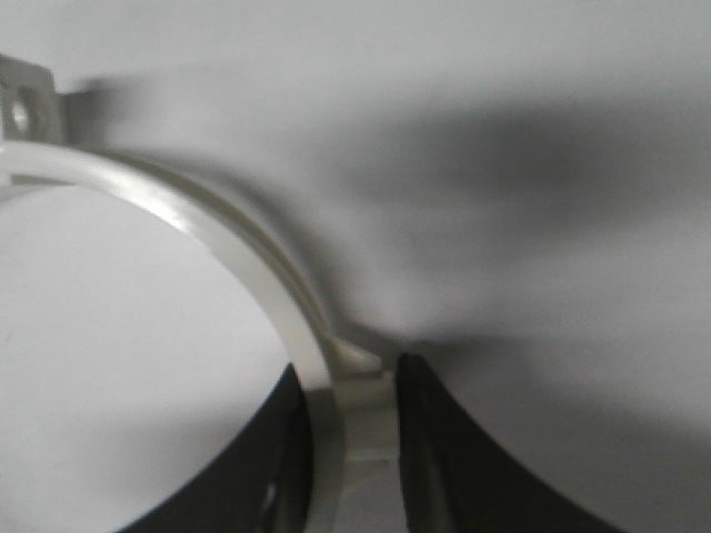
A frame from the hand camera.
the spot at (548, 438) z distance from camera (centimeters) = 12
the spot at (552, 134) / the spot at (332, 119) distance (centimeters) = 5
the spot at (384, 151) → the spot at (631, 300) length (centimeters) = 6
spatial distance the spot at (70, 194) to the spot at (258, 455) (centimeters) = 8
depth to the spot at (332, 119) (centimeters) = 11
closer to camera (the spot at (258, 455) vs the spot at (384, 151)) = spot at (258, 455)
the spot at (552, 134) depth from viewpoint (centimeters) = 11
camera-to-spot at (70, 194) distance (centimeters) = 12
